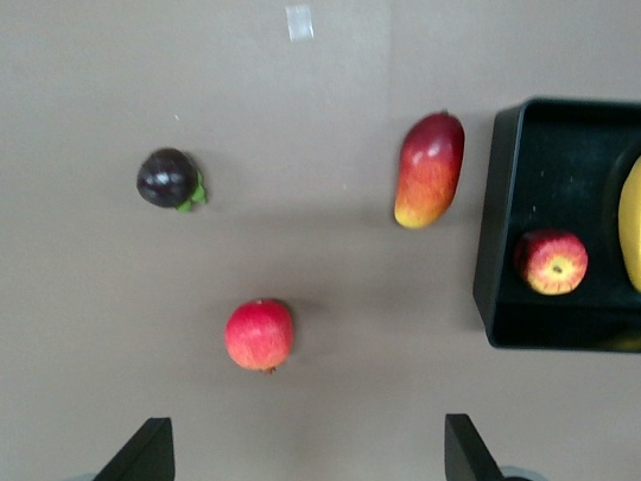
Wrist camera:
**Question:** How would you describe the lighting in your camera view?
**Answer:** The lighting is soft and fairly even, with only faint shadows around the objects.

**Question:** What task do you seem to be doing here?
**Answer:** Probably sorting fruit and vegetables into a container

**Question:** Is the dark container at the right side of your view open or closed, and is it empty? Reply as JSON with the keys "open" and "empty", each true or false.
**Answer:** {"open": true, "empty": false}

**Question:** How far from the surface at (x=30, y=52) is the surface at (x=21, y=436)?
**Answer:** 494 mm

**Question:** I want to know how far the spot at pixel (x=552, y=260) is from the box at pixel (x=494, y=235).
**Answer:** 69 mm

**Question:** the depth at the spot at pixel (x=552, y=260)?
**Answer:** 458 mm

